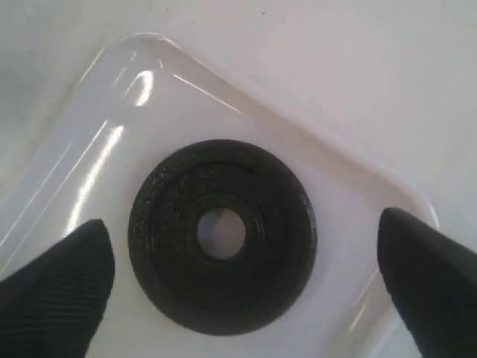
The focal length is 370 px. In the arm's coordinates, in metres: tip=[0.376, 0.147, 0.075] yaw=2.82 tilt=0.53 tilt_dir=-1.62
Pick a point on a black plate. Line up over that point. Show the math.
Black plate: at (275, 253)
Spot straight below the gripper: (251, 247)
Offset right in the picture: about 0.011 m
Offset up in the picture: about -0.003 m
Picture right, in the arm's axes = (cos(yaw), sin(yaw)) = (cos(2.82), sin(2.82)) = (-0.949, 0.316)
Picture up, in the arm's axes = (-sin(yaw), cos(yaw)) = (-0.316, -0.949)
Move = offset right * picture right + offset up * picture up = 0.011 * (-0.949, 0.316) + (-0.003) * (-0.316, -0.949) = (-0.009, 0.006) m
Target = tip + move = (0.376, 0.147) + (-0.009, 0.006) = (0.367, 0.153) m
Distance to move = sqrt((-0.009)^2 + 0.006^2) = 0.011 m
Lined up before moving (within 0.02 m)? 0.011 < 0.02, so yes
